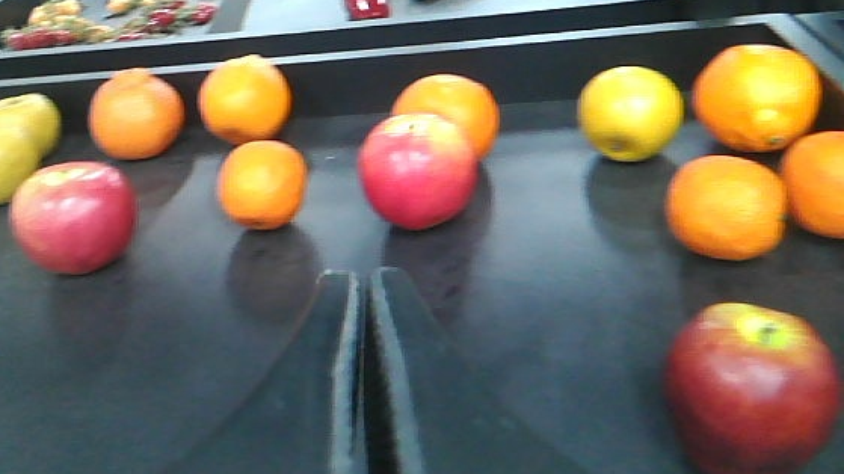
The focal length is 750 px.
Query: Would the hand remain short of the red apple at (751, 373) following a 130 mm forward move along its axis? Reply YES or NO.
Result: YES.
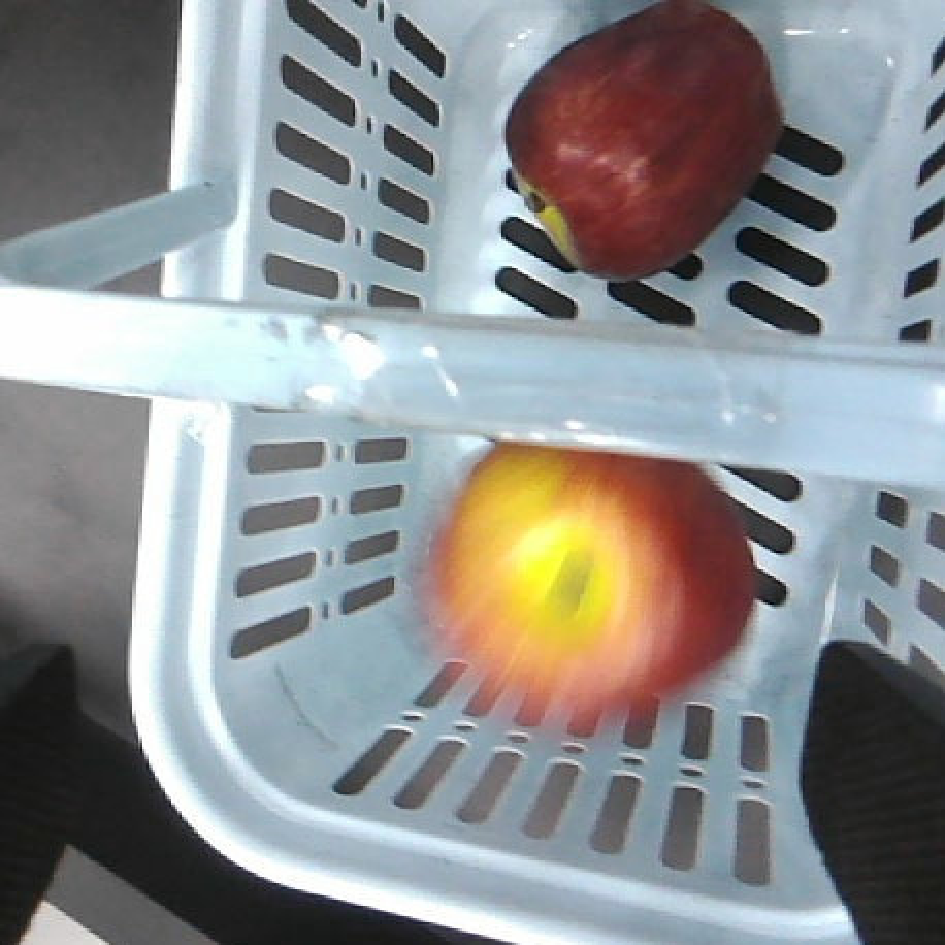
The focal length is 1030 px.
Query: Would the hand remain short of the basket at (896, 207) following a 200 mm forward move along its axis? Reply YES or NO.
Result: YES.
